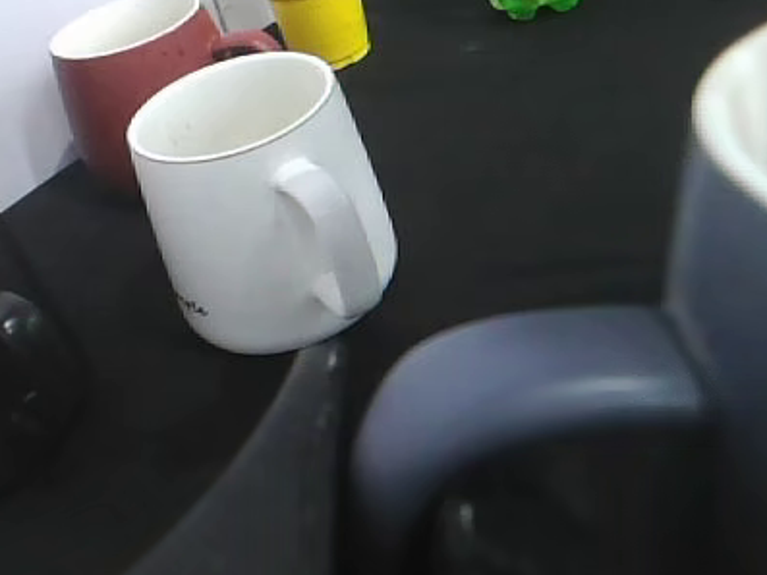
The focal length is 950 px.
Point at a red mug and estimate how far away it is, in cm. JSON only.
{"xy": [151, 54], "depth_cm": 45.2}
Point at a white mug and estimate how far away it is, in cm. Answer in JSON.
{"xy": [255, 174], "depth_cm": 32.5}
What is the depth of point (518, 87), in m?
0.487
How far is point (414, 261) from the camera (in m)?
0.381
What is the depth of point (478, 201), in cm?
40.5
